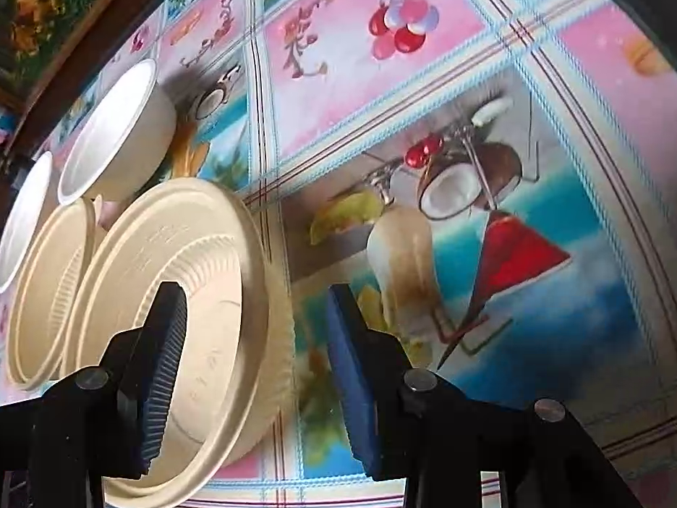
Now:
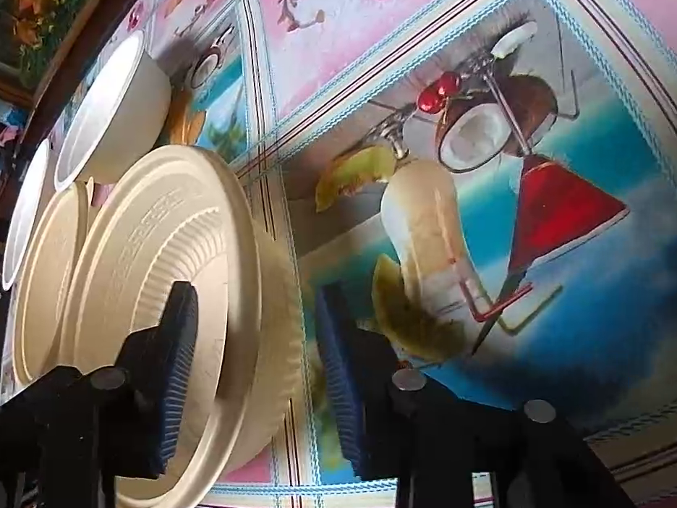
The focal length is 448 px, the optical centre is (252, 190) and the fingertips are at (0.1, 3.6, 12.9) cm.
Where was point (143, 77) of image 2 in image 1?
[154, 105]
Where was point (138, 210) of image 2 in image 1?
[146, 232]
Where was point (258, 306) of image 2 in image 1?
[263, 321]
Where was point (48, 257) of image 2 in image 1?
[44, 267]
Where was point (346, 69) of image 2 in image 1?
[344, 121]
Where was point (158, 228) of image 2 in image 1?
[163, 249]
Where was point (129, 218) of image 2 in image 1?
[137, 239]
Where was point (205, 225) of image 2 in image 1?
[208, 250]
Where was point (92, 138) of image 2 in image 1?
[101, 158]
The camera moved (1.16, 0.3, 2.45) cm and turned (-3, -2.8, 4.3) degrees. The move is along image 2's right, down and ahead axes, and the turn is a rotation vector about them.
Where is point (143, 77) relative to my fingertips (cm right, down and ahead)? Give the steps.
Same point in image 1: (154, 105)
Lens distortion: small
Without the rotation = (154, 105) rotated by (3, 2.8, -4.3) degrees = (169, 88)
Disparity in x = 169 − 143 = 26 px
Pixels from centre = 169 − 252 = -83 px
Depth = (focal length × move right − pixels from centre × move ahead) ÷ disparity = (448 × 1.16 − (-83) × 2.45) ÷ 26 = (519.68 − (-203.35)) ÷ 26 = 723.03 ÷ 26 = 27.8 cm
Right of the camera ≈ -7.1 cm
Down from the camera ≈ -7.3 cm
From the fingertips = (right, down, depth) − fingertips = (-7.1, -7.3, 27.8) − (0.1, 3.6, 12.9) = (-7.2, -10.9, 14.9) cm
Would closing now pinch that exact spot? no
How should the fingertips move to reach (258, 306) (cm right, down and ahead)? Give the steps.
Same point in image 1: (263, 321)
Lens distortion: small
Without the rotation = (263, 321) rotated by (3, 2.8, -4.3) degrees = (293, 294)
Disparity in x = 293 − 258 = 35 px
Pixels from centre = 293 − 252 = 41 px
Depth = (focal length × move right − pixels from centre × move ahead) ÷ disparity = (448 × 1.16 − 41 × 2.45) ÷ 35 = (519.68 − 100.45) ÷ 35 = 419.23 ÷ 35 = 12.0 cm
Right of the camera = (x − centre x) × depth ÷ focal length = (258 − 252) × 12.0 ÷ 448 = 0.2 cm
Down from the camera = (y − centre y) × depth ÷ focal length = (306 − 190) × 12.0 ÷ 448 = 3.1 cm
From the fingertips = (right, down, depth) − fingertips = (0.2, 3.1, 12.0) − (0.1, 3.6, 12.9) = (0.1, -0.5, -0.9) cm
Would closing now pinch that exact spot? yes
